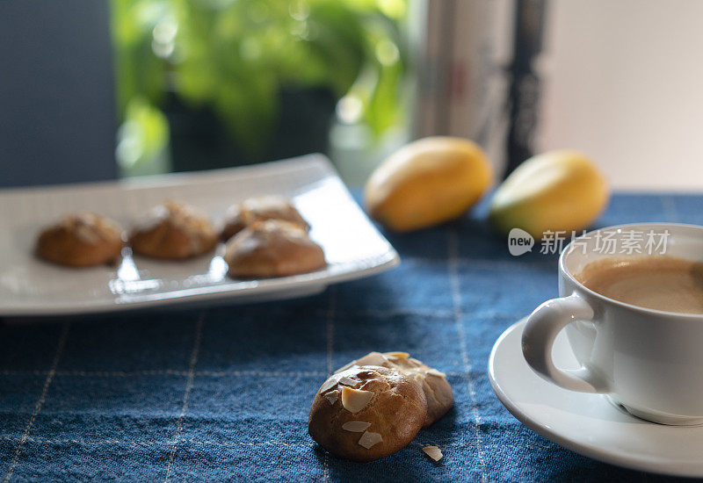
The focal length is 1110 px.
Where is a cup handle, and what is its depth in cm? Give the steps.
Pixel: (545, 342)
Edges: (546, 301), (572, 390)
Apparent span = sqrt((572 - 546)**2 + (390 - 301)**2) = 93 px
Physical span ~ 4.5 cm
Depth = focal length * physical span / apparent span = 1110 * 4.5 / 93 = 53.7 cm
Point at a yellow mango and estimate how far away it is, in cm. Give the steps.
Pixel: (427, 183)
Edges: (366, 207), (487, 159)
Apparent span = sqrt((487 - 366)**2 + (207 - 159)**2) = 130 px
Physical span ~ 10.2 cm
Depth = focal length * physical span / apparent span = 1110 * 10.2 / 130 = 87.1 cm
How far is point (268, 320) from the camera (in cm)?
72.2
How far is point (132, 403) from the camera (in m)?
0.624
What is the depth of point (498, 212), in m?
0.854
